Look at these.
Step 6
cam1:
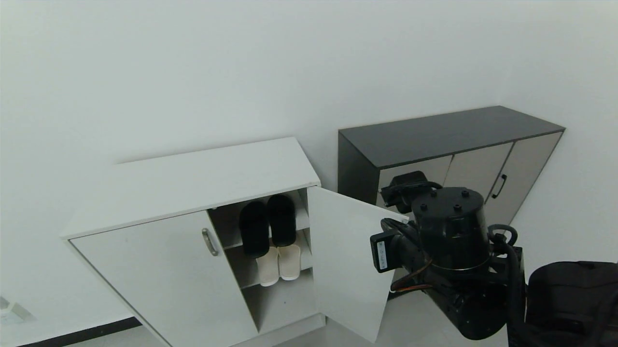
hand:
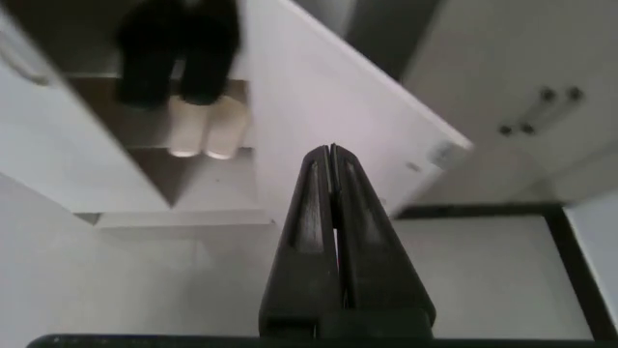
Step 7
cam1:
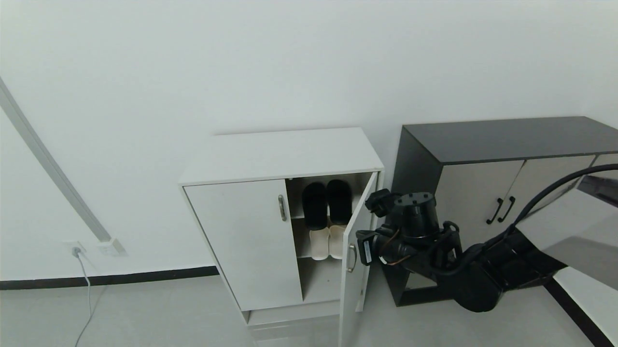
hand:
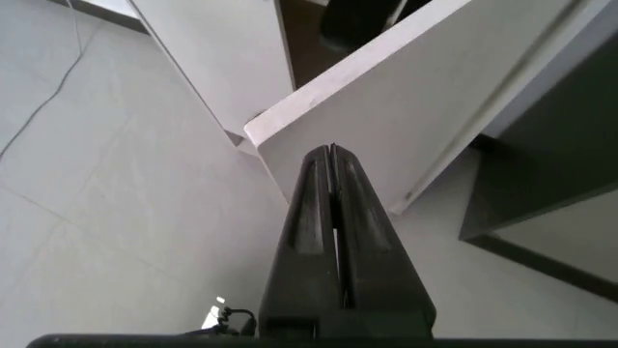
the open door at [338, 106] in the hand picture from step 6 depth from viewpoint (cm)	35
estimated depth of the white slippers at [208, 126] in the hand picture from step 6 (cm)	76
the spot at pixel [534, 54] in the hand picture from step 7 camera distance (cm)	29
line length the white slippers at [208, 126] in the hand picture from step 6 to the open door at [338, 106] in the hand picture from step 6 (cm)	49
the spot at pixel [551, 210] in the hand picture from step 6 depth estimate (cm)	114
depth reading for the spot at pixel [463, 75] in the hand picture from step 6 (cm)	48
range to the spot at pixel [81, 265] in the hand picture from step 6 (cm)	97
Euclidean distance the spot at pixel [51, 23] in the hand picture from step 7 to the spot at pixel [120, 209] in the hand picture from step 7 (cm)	90
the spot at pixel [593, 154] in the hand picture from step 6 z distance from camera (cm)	75
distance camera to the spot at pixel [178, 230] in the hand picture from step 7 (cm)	102
